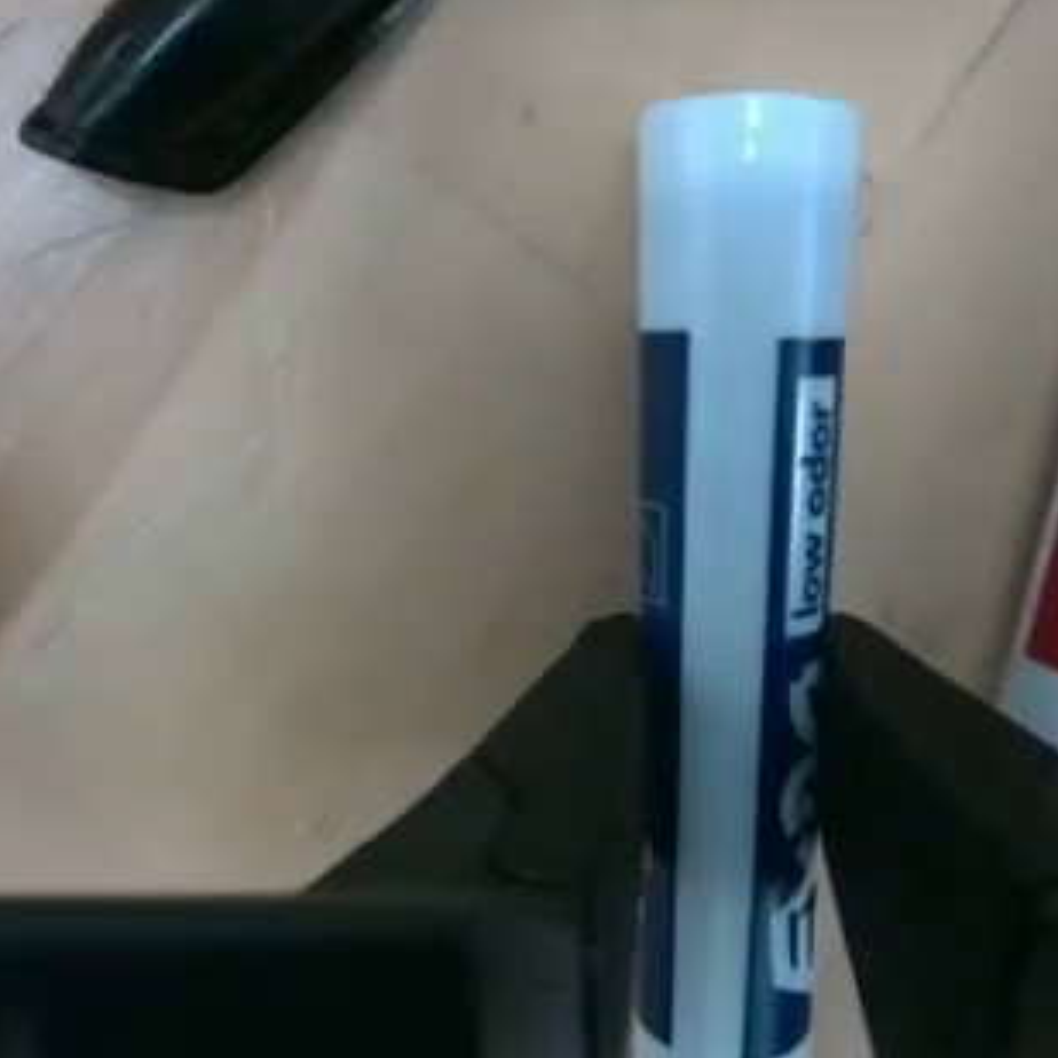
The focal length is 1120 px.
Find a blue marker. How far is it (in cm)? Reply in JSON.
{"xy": [750, 156], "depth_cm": 8.0}
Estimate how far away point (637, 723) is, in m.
0.08
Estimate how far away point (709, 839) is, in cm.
8.9
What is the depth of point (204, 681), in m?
0.10
